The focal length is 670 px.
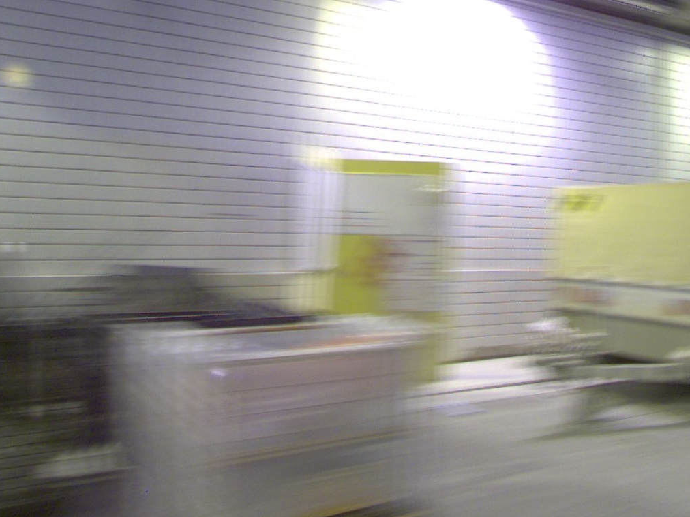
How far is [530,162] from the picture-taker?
28.0 feet

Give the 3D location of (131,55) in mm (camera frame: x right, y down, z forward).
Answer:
(-1925, -1758, 5906)

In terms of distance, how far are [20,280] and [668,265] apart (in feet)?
17.9

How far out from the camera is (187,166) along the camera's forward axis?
624 cm

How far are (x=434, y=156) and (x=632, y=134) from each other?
353cm

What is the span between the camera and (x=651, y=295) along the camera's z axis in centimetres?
605

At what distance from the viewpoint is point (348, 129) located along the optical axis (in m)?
7.11

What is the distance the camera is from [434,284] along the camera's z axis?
6.89m

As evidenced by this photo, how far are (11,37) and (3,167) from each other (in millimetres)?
1043

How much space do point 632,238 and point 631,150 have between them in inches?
150

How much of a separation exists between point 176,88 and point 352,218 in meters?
2.10

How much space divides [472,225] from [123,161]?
13.5 feet

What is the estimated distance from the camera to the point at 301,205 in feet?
18.4

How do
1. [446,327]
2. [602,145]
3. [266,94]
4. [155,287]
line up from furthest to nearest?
[602,145] → [446,327] → [266,94] → [155,287]

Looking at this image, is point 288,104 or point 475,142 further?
point 475,142

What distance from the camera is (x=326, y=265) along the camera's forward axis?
6750mm

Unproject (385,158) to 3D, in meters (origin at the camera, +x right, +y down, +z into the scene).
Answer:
(0.41, -0.98, 6.83)

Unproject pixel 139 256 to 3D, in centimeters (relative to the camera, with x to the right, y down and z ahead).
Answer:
(-187, -2, 602)

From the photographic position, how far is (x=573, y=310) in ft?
21.9

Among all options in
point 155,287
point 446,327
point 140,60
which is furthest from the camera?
point 446,327

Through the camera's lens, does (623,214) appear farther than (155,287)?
Yes

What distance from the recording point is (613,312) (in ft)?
20.8
